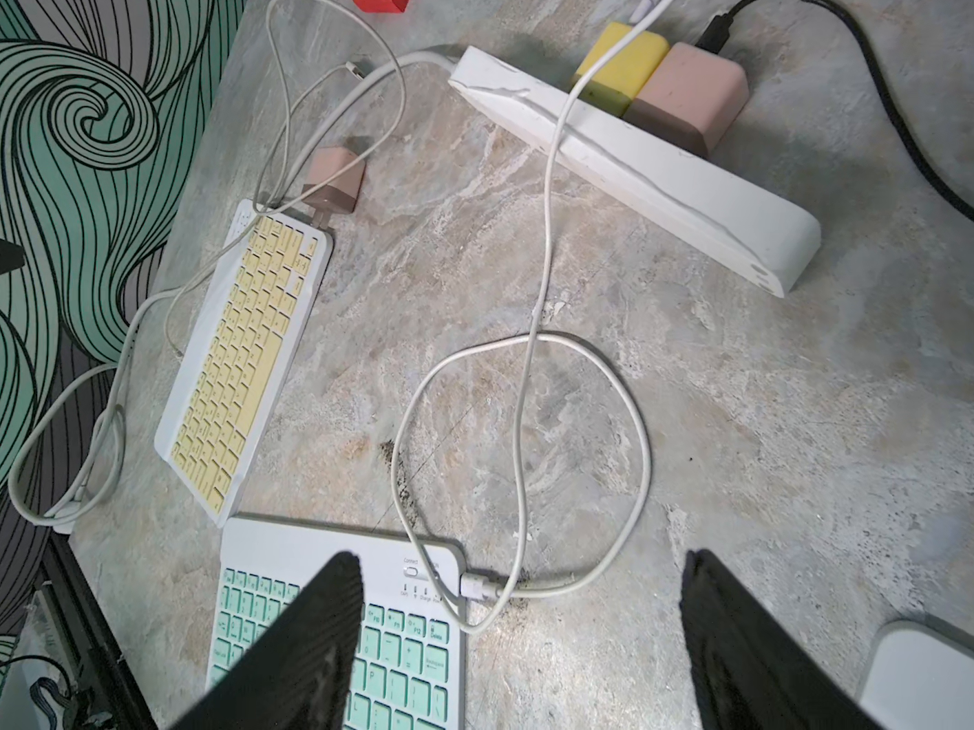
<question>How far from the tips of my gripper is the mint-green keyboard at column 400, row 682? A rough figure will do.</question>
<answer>Around 9 in to the mint-green keyboard.</answer>
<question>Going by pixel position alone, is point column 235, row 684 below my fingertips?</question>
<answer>Yes.</answer>
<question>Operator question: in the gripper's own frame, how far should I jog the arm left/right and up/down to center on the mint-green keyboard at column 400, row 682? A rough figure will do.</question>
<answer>Move 3 in left and 8 in down.</answer>
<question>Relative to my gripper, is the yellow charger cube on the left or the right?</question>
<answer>It's right for the yellow charger cube.</answer>
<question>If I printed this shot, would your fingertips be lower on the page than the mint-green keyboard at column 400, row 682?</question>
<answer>No.</answer>
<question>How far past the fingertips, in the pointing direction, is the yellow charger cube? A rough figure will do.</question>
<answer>8 in in the pointing direction.</answer>
